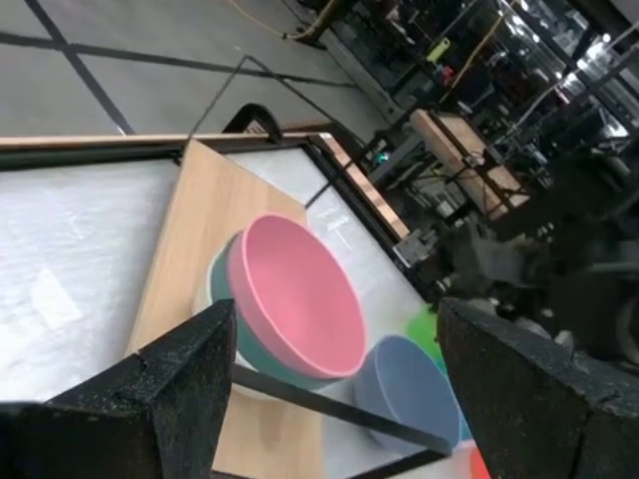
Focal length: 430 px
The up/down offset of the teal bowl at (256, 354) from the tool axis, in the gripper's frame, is 12.5cm down.
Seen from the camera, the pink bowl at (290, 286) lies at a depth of 39.6cm.
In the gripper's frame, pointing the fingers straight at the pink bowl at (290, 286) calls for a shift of 1.9cm to the left and 11.7cm down.
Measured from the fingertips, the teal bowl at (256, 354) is 21.2cm away.
